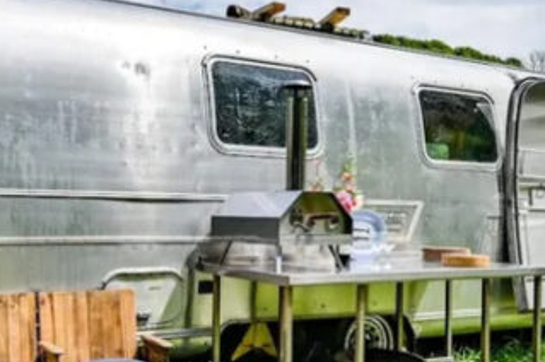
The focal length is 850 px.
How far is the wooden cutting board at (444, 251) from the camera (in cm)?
646.3
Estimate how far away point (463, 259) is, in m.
6.125
